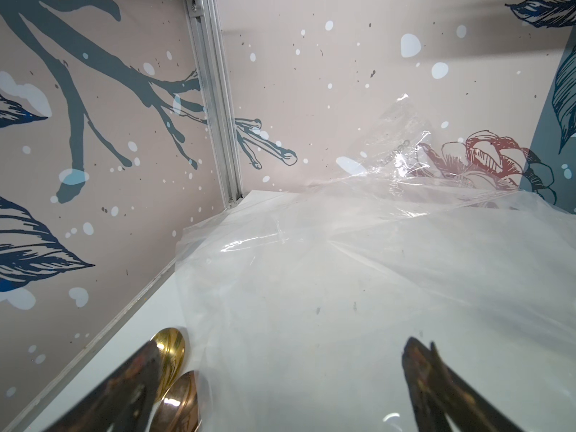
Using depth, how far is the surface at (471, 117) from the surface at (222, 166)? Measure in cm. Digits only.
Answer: 47
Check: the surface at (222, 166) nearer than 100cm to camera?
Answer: Yes.
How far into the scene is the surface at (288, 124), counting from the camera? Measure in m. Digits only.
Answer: 0.50
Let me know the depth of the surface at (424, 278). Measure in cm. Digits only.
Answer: 29
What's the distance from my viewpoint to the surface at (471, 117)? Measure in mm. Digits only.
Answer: 416
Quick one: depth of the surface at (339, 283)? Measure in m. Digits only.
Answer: 0.30
